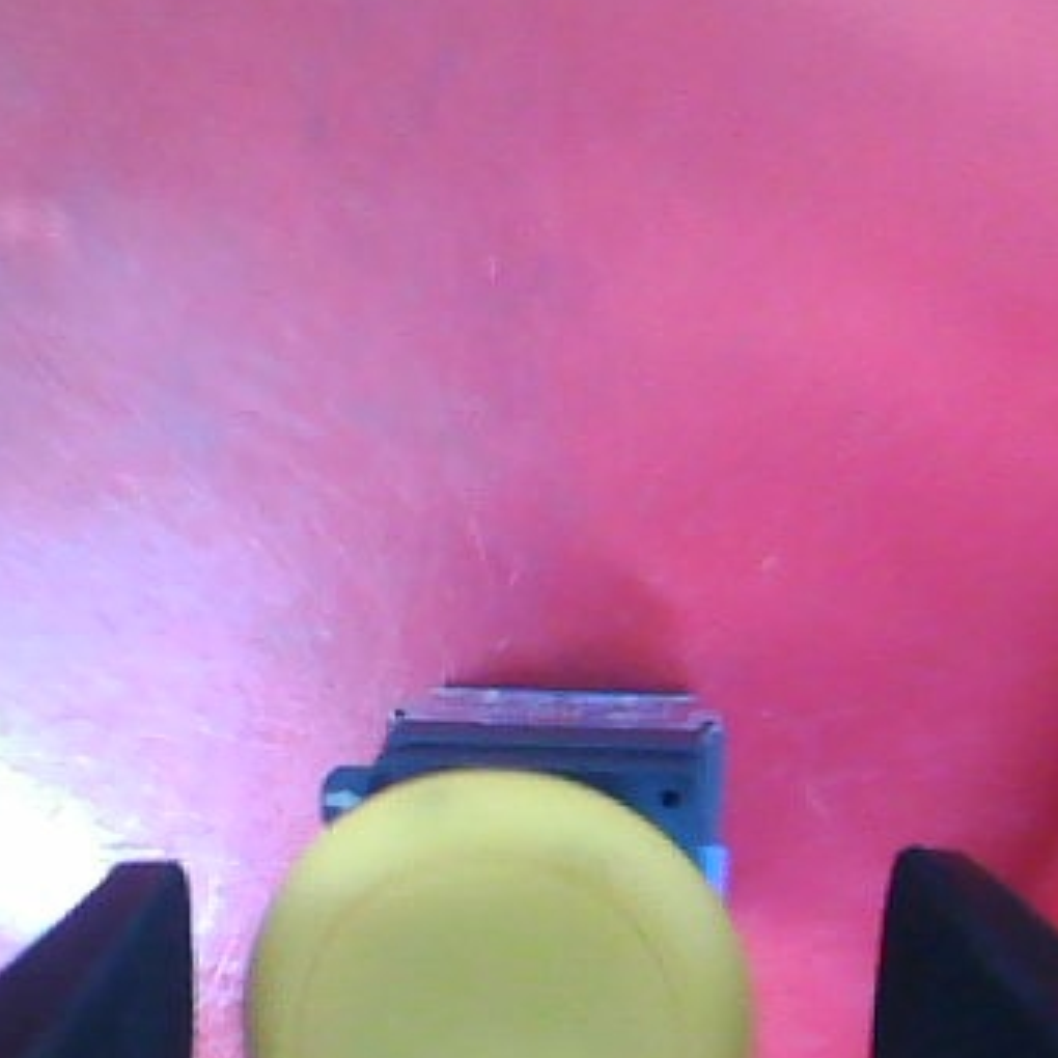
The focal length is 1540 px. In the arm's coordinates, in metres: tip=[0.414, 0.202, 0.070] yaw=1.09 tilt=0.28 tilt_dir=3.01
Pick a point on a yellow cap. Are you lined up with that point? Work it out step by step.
Yellow cap: at (499, 1000)
Going straight down, the gripper lands at: (537, 970)
Gap right in the picture ≈ -0.003 m
Gap up in the picture ≈ 0.001 m
Picture right, in the arm's axes = (cos(yaw), sin(yaw)) = (cos(1.09), sin(1.09)) = (0.462, 0.887)
Picture up, in the arm's axes = (-sin(yaw), cos(yaw)) = (-0.887, 0.462)
Move = gap right × picture right + gap up × picture up = -0.003 × (0.462, 0.887) + 0.001 × (-0.887, 0.462) = (-0.002, -0.002) m
New position = tip + move = (0.414, 0.202) + (-0.002, -0.002) = (0.412, 0.200) m
Distance to move = √((-0.002)² + (-0.002)²) = 0.003 m
Lined up (within 0.02 m)? 0.003 < 0.02, so yes
